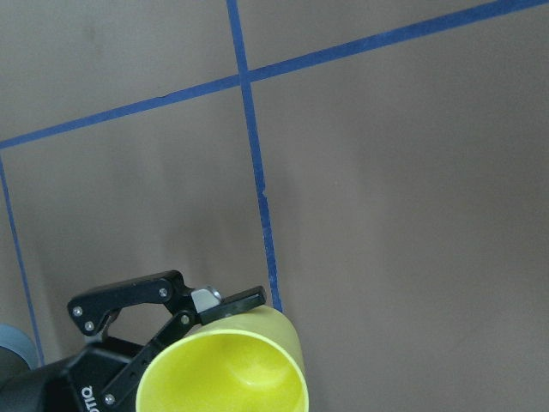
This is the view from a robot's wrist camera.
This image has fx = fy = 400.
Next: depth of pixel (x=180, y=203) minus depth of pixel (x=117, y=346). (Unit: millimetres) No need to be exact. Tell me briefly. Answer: Pixel (x=180, y=203) is farther by 180 mm.
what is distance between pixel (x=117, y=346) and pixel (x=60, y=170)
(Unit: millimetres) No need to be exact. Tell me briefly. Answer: My estimate is 331 mm.
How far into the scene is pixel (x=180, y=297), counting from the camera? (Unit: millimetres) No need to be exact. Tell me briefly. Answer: 221 mm from the camera.
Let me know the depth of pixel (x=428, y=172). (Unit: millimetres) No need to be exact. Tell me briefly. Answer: It's roughly 298 mm from the lens.
